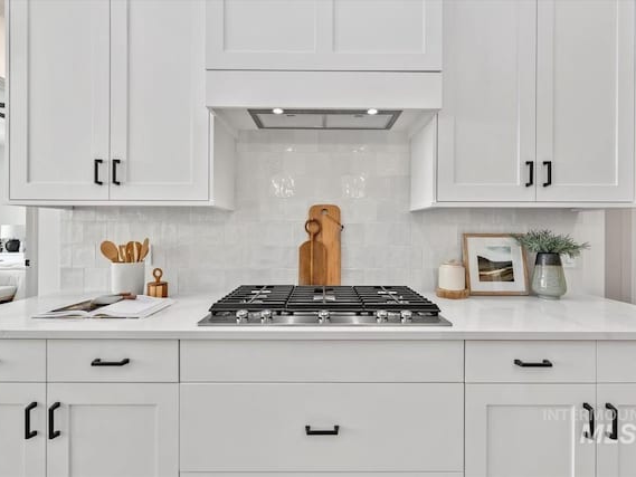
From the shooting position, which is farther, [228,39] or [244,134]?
[244,134]

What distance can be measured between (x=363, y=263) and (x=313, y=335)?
0.82 m

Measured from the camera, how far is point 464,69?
1.68m

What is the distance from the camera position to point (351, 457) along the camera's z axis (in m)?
1.33

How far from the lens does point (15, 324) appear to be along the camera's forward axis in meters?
1.39

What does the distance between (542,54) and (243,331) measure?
1661 mm

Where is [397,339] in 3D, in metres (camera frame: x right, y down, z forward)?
(0.27, 0.34, 1.32)

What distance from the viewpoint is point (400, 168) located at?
6.79 feet

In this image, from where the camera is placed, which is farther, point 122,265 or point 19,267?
point 19,267

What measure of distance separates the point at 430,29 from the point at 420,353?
1264mm

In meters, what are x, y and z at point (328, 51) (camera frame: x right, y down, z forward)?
(0.04, -0.76, 1.61)

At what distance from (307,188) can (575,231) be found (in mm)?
1410

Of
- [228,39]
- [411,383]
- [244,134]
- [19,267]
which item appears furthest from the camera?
[19,267]

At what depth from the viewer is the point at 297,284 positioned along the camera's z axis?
2074 mm

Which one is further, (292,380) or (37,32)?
(37,32)

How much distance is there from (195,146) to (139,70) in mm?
391

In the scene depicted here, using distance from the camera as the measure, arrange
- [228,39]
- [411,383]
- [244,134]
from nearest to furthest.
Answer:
[411,383] < [228,39] < [244,134]

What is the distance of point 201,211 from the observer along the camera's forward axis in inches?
81.2

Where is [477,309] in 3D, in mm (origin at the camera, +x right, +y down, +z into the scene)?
(661, 296, 1635)

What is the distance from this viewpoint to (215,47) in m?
1.60

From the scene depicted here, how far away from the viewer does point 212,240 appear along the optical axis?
2.07 metres

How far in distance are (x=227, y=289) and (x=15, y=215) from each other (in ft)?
10.0

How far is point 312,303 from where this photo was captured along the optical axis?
5.02 ft
